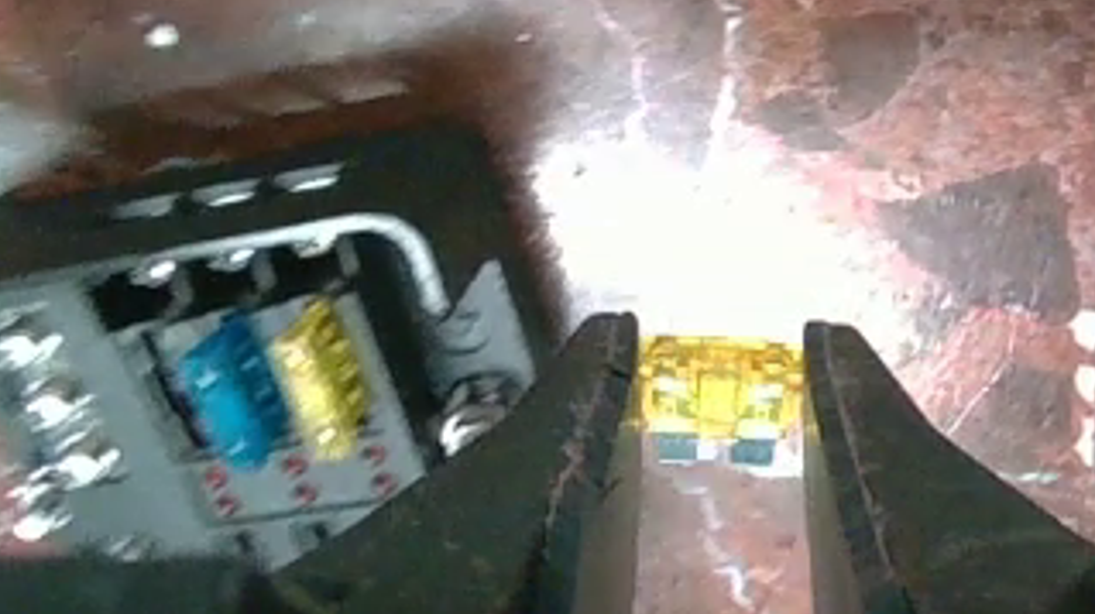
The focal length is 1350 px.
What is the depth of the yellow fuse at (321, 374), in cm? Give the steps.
True size: about 2.0 cm
Edge pixels: (299, 316), (351, 454)
Size in pixels = sqrt((351 - 299)^2 + (454 - 316)^2) = 147 px
Distance = focal length * true size / size in pixels = 1350 * 2.0 / 147 = 18.4 cm
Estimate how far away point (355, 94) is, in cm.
19.1
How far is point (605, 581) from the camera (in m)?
0.121
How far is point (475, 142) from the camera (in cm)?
19.1
